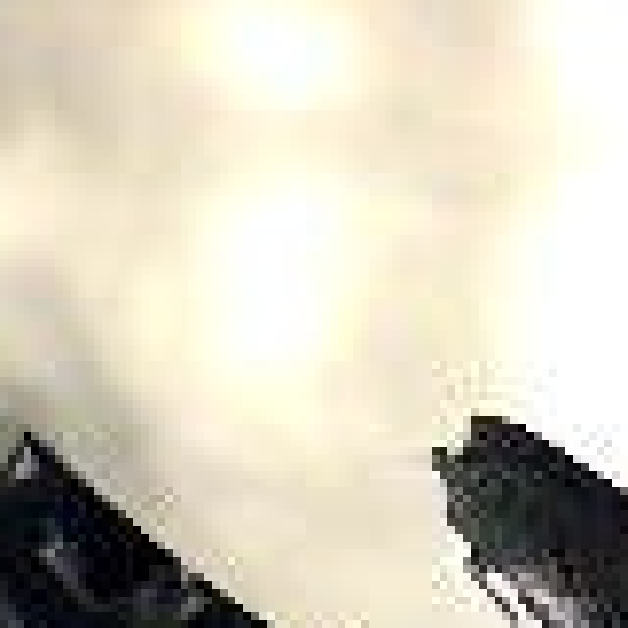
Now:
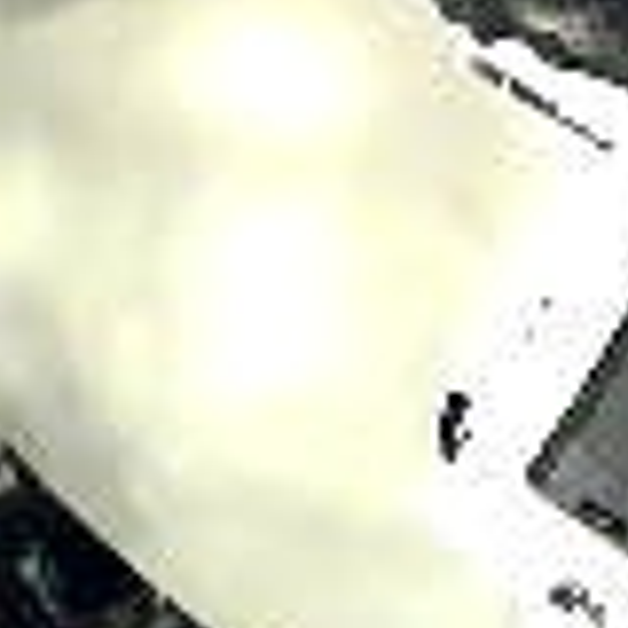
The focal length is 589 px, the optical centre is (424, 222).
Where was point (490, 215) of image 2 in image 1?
[522, 147]
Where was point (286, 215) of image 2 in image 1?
[302, 164]
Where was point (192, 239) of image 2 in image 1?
[204, 198]
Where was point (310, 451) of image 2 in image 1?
[336, 412]
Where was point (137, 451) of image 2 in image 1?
[156, 428]
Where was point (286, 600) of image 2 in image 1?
[316, 571]
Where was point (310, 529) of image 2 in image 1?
[338, 495]
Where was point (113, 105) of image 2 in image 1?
[117, 68]
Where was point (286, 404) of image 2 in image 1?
[309, 364]
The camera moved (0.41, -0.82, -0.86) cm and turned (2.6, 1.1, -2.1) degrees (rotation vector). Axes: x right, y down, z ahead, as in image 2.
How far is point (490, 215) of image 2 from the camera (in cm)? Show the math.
Same point in image 1: (522, 147)
Lens distortion: small
Corrected for the turn = (522, 147) rotated by (-2.6, -1.1, 2.1) degrees = (512, 178)
Parallax in y = 178 - 215 = -37 px
Pixels from centre = 178 - 222 = -44 px
Depth = (focal length · move down - pixels from centre · move ahead) / parallax = (589 · (-0.82) - (-44) · (-0.86)) / (-37) = (-482.98 - 37.84) / (-37) = -520.82 / (-37) = 14.1 cm
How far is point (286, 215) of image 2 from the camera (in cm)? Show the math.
Same point in image 1: (302, 164)
Lens distortion: small
Corrected for the turn = (302, 164) rotated by (-2.6, -1.1, 2.1) degrees = (292, 186)
Parallax in y = 186 - 215 = -29 px
Pixels from centre = 186 - 222 = -36 px
Depth = (focal length · move down - pixels from centre · move ahead) / parallax = (589 · (-0.82) - (-36) · (-0.86)) / (-29) = (-482.98 - 30.96) / (-29) = -513.94 / (-29) = 17.7 cm
